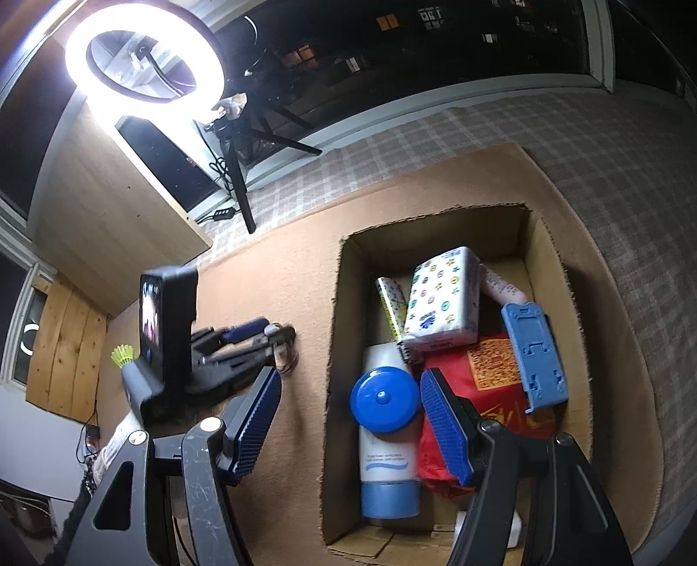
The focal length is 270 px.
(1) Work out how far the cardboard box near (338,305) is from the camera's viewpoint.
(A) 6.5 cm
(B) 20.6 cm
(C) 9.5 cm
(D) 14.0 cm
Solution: (B)
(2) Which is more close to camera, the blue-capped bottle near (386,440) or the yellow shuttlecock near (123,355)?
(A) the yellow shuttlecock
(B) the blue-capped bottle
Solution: (B)
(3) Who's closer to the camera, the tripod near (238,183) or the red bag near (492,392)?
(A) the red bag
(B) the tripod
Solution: (A)
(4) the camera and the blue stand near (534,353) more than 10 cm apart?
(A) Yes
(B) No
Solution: (A)
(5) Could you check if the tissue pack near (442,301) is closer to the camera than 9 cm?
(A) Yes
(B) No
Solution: (B)
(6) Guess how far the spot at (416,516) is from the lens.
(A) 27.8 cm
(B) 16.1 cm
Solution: (B)
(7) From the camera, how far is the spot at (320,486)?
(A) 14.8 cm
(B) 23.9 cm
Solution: (A)
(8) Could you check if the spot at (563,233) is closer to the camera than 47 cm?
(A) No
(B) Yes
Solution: (B)
